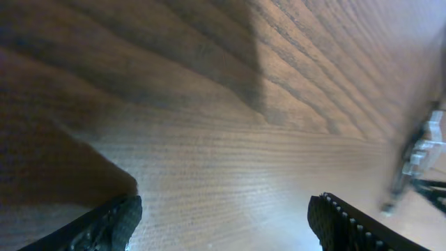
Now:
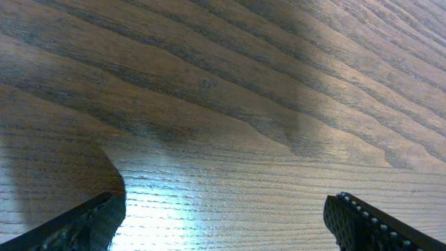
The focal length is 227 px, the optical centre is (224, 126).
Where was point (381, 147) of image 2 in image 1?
[325, 117]
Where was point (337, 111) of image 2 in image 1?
[302, 84]
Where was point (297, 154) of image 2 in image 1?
[269, 122]
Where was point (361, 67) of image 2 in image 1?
[321, 47]
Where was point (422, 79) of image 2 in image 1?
[356, 61]
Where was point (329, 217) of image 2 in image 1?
on the gripper
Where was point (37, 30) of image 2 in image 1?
out of view
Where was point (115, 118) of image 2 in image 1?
[104, 80]
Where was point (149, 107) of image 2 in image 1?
[143, 70]
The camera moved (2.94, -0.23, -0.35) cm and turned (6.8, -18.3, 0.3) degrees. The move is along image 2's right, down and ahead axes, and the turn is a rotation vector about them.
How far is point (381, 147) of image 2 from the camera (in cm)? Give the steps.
Same point in image 1: (325, 117)
Lens distortion: small
Corrected for the turn = (325, 117) rotated by (-6.8, 18.3, -0.3) degrees = (431, 144)
Parallax in x = 431 - 381 = 50 px
Pixels from centre = 431 - 224 = 207 px
Depth = (focal length * move right - pixels from centre * move ahead) / parallax = (227 * 2.94 - 207 * (-0.35)) / 50 = (667.38 - (-72.45)) / 50 = 739.83 / 50 = 14.8 cm
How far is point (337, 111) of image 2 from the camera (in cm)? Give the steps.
Same point in image 1: (302, 84)
Lens distortion: small
Corrected for the turn = (302, 84) rotated by (-6.8, 18.3, -0.3) degrees = (394, 106)
Parallax in x = 394 - 337 = 57 px
Pixels from centre = 394 - 224 = 170 px
Depth = (focal length * move right - pixels from centre * move ahead) / parallax = (227 * 2.94 - 170 * (-0.35)) / 57 = (667.38 - (-59.5)) / 57 = 726.88 / 57 = 12.8 cm
